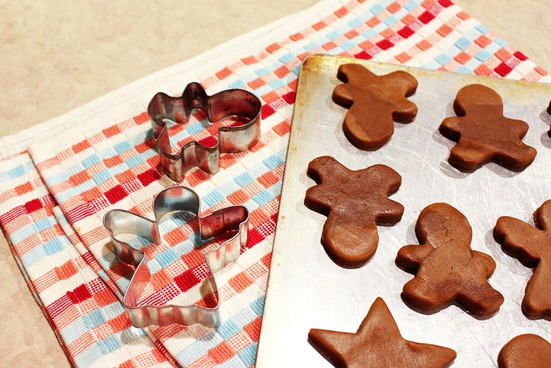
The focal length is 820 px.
How far do you reckon the gingerbread man cookie at (x=448, y=265) is from the metal cookie cutter at (x=154, y=235)? Use a full sentence.
Answer: The actual distance between the gingerbread man cookie at (x=448, y=265) and the metal cookie cutter at (x=154, y=235) is close to 16.3cm.
How far do you reckon the spot at (x=0, y=163) is from the spot at (x=451, y=192)? Use a full sentence.
Answer: The actual distance between the spot at (x=0, y=163) and the spot at (x=451, y=192) is close to 27.5cm.
How far do you reckon the spot at (x=193, y=244) is from the spot at (x=336, y=120)? Use a full sentence.
Answer: The actual distance between the spot at (x=193, y=244) and the spot at (x=336, y=120) is close to 12.2cm.
Is the metal cookie cutter at (x=154, y=235) less than 20cm out from the lens? Reply YES or NO.
Answer: NO.
From the camera, how far is the gingerbread man cookie at (x=448, y=265)? Use a full sentence.
Answer: Seen from the camera, the gingerbread man cookie at (x=448, y=265) lies at a depth of 44.3cm.
